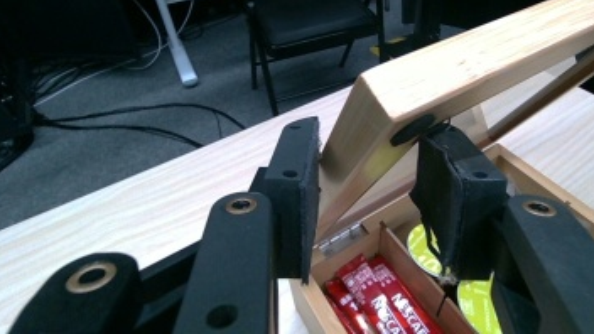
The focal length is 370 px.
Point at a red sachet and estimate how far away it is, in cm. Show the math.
Location: (355, 274)
Edge pixels: (361, 309), (383, 293)
Apparent span = √((383 - 361)² + (309 - 293)²) = 27 px
Actual span ≈ 1.9 cm
Depth = focal length · actual span / apparent span = 370 · 1.9 / 27 = 26.0 cm
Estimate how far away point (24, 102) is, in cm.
143.9
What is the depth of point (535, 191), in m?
0.318
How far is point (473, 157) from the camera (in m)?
0.080
